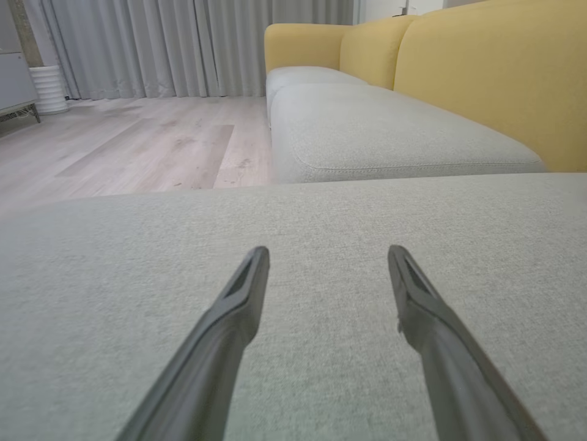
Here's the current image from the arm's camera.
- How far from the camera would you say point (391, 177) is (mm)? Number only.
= 530
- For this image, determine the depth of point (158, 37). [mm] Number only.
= 3116
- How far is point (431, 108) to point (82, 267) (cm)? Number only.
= 93.0
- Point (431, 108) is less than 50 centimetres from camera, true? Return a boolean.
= false
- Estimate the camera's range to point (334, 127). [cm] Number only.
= 65.9
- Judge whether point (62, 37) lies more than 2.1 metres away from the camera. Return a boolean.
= true
